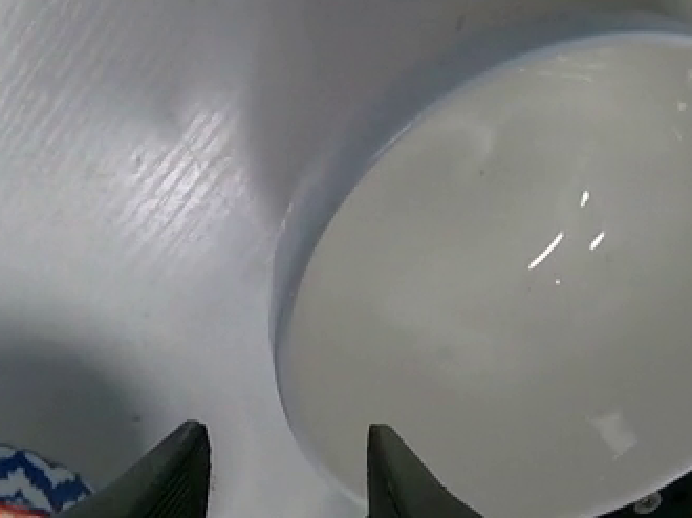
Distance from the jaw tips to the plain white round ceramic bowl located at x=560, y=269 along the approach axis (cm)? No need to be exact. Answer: 7 centimetres.
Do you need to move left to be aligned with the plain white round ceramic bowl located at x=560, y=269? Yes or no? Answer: No.
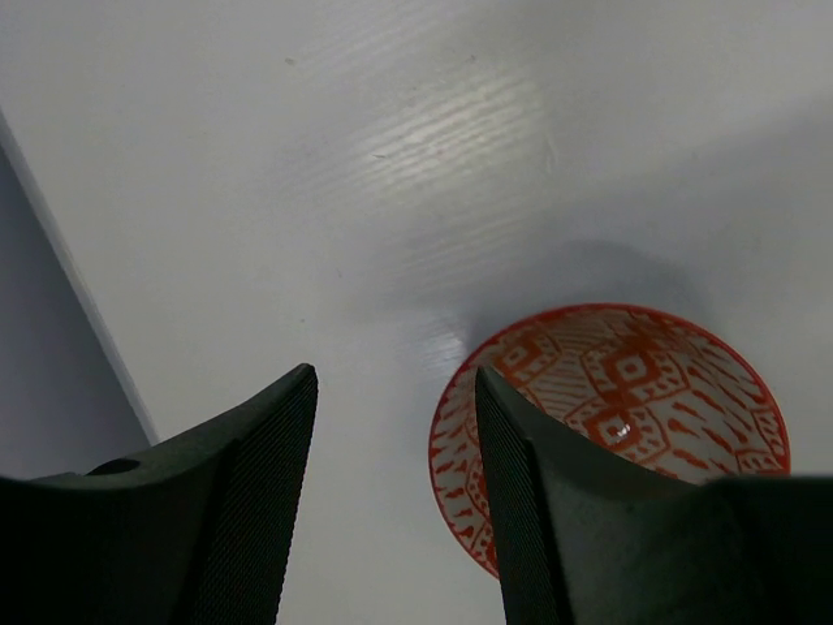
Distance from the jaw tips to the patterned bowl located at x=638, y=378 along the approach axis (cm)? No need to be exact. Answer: 3 centimetres.
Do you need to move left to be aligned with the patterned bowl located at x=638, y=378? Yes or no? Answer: No.
